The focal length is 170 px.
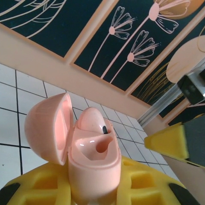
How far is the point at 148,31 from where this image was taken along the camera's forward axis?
0.637m

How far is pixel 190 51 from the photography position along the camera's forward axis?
0.799 meters

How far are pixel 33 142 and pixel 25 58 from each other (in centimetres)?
52.6

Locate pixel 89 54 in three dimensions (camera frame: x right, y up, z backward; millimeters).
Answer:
(-47, 171, -600)

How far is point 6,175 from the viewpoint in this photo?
0.267 meters

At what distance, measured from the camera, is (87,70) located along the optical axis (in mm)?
640

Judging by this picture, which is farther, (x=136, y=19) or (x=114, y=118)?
(x=114, y=118)

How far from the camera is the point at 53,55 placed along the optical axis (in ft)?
1.800

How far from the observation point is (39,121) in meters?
0.062

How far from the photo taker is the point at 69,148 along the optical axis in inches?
2.62

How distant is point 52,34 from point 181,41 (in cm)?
54.0

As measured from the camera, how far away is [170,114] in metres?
0.933

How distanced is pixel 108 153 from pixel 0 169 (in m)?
0.284

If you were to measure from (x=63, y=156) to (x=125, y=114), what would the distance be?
2.864ft

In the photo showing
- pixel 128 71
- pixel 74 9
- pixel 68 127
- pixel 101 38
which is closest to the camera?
pixel 68 127

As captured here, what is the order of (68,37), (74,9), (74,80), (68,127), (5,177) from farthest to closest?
(74,80)
(68,37)
(74,9)
(5,177)
(68,127)

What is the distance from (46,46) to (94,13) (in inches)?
7.05

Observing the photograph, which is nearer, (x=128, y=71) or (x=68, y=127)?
(x=68, y=127)

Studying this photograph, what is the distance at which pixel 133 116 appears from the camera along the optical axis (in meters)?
0.973

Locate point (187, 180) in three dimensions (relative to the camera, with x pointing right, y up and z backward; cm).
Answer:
(37.7, -35.0, -77.9)

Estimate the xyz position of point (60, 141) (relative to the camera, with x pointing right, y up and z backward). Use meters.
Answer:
(-0.017, -0.016, -0.067)

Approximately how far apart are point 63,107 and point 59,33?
49.6 cm

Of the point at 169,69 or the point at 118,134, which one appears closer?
the point at 118,134
